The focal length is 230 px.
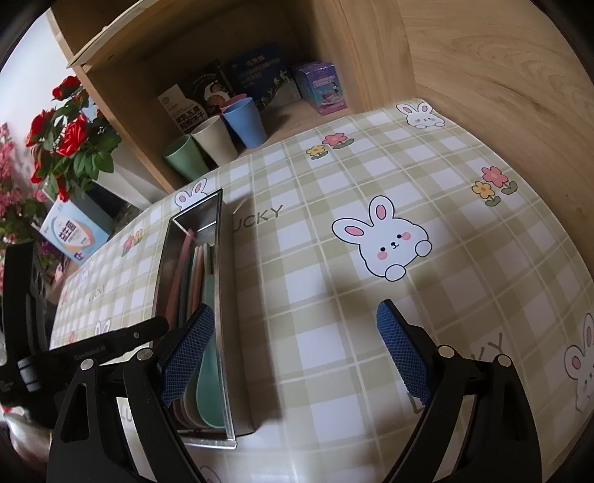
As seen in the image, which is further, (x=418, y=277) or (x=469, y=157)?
(x=469, y=157)

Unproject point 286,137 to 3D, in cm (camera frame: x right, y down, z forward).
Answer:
(-1.4, -22.8, 44.3)

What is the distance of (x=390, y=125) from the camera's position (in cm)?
31.3

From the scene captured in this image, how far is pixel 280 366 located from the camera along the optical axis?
171 mm

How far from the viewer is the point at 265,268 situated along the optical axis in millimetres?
236

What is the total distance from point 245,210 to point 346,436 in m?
0.281

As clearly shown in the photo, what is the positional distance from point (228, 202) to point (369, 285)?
24.0 centimetres

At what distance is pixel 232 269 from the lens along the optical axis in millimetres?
242

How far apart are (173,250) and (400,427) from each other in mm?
310

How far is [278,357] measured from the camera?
17.6cm

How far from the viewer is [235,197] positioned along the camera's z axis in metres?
0.334

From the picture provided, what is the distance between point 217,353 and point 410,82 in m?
0.513

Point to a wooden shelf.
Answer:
[208,56]

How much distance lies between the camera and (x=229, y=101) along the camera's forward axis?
0.459 m

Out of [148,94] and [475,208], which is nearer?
[475,208]

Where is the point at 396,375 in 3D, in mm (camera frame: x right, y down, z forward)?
(76, 95, 137)

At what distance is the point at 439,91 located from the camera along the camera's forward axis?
0.875 feet

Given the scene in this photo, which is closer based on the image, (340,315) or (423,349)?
(423,349)
